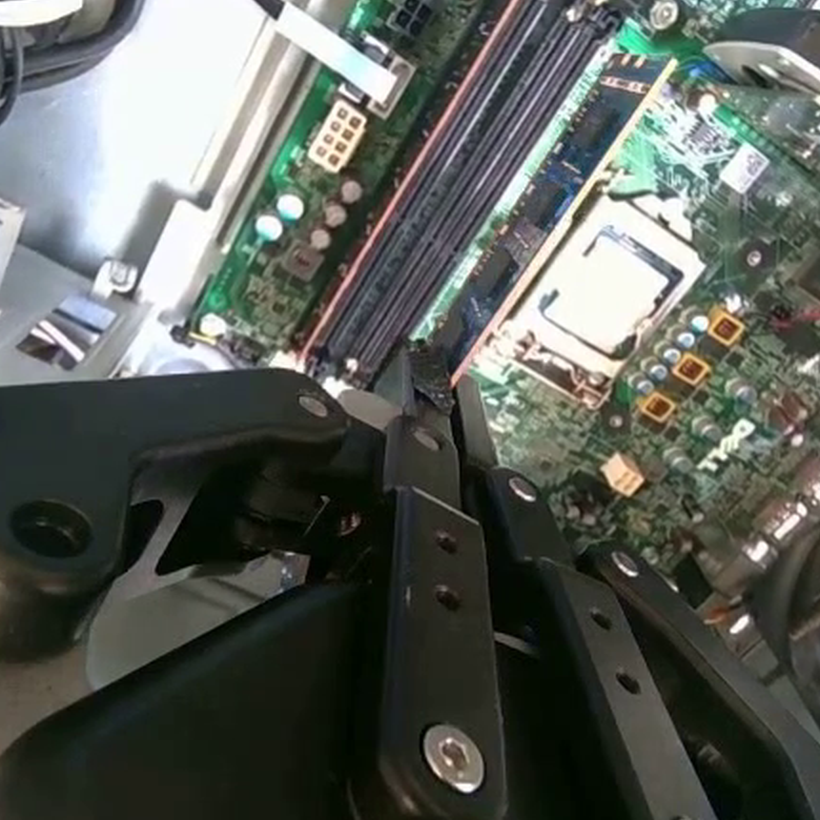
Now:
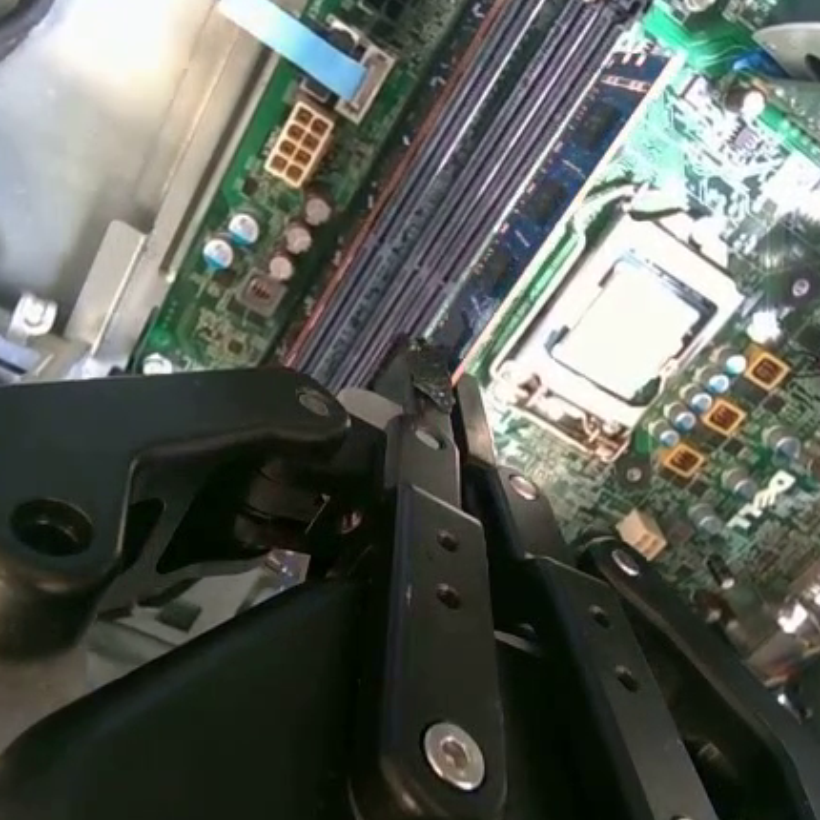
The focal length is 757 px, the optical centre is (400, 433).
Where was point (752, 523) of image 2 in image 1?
[719, 466]
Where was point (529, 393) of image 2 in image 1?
[525, 348]
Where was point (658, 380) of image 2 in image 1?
[634, 337]
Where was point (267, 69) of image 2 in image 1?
[311, 75]
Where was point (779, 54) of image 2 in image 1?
[723, 64]
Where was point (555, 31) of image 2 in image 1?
[546, 45]
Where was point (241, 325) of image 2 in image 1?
[283, 289]
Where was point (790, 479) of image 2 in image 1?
[750, 426]
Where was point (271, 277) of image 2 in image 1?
[311, 247]
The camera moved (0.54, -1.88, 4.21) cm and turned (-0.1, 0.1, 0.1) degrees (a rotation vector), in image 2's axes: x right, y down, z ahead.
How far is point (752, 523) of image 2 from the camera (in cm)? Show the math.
Same point in image 1: (719, 466)
Lens distortion: small
With the camera's turn undone = (719, 466) rotated by (0.1, -0.1, -0.1) degrees = (717, 464)
Disparity in y = 464 - 523 = -59 px
Pixels from centre = 464 - 433 = 31 px
Depth = (focal length · move down - pixels from centre · move ahead) / disparity = (757 · (-1.88) - 31 · 4.21) / (-59) = (-1423.16 - 130.51) / (-59) = -1553.67 / (-59) = 26.3 cm
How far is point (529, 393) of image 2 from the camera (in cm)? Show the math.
Same point in image 1: (525, 348)
Lens distortion: small
With the camera's turn undone = (525, 348) rotated by (0.1, -0.1, -0.1) degrees = (524, 346)
Disparity in y = 346 - 393 = -47 px
Pixels from centre = 346 - 433 = -87 px
Depth = (focal length · move down - pixels from centre · move ahead) / disparity = (757 · (-1.88) - (-87) · 4.21) / (-47) = (-1423.16 - (-366.27)) / (-47) = -1056.89 / (-47) = 22.5 cm
